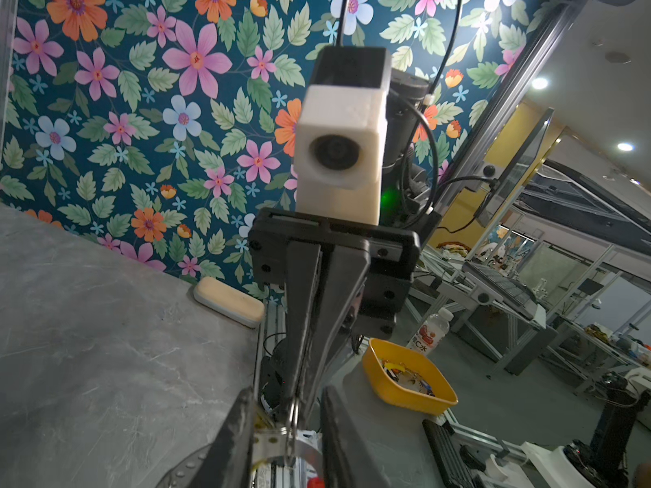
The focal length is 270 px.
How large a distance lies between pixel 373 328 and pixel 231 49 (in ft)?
2.017

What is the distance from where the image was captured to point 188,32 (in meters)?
0.533

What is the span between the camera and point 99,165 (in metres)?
0.591

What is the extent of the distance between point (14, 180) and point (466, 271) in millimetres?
1086

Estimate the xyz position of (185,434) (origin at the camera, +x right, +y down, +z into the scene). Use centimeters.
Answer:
(-20.7, 26.3, 37.5)

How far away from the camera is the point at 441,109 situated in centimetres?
66.7

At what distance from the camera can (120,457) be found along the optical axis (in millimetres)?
311

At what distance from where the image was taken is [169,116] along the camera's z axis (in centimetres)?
58.2

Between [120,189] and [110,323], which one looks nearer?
[110,323]

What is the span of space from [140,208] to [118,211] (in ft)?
0.188

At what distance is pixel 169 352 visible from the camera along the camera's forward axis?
1.539 feet

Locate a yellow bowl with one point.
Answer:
[405, 380]

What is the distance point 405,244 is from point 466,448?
2.422 feet

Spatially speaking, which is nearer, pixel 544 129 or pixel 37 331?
pixel 37 331

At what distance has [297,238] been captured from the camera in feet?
0.524

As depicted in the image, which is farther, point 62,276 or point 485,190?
point 485,190

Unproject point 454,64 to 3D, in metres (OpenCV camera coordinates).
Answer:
(0.273, -0.364, 0.639)

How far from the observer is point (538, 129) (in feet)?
1.817
